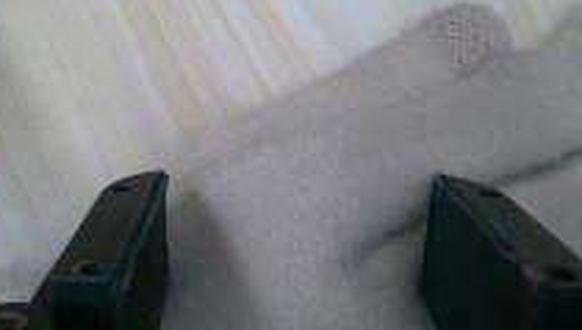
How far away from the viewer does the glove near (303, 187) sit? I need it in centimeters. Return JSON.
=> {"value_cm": 10.4}
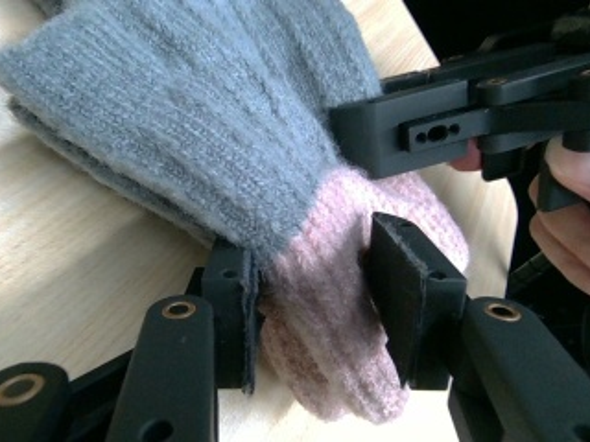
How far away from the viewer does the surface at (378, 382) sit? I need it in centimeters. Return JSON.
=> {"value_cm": 9.1}
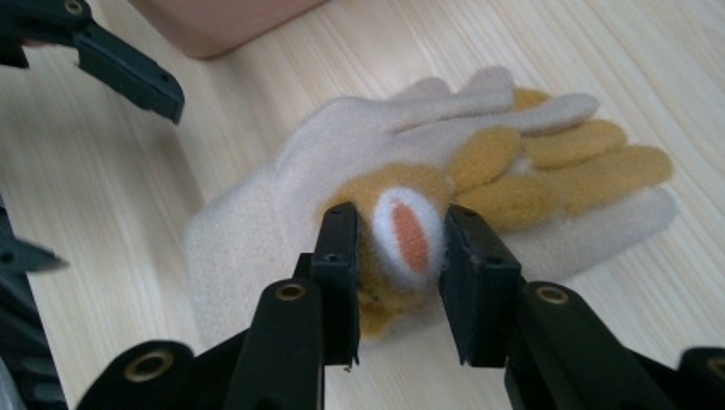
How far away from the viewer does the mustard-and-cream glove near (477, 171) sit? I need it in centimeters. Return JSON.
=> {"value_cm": 11.0}
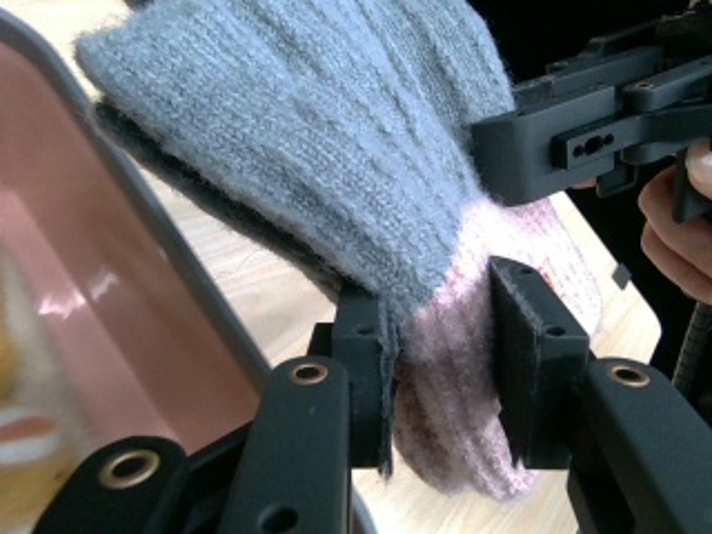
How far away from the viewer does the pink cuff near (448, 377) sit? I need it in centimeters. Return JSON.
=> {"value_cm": 9.0}
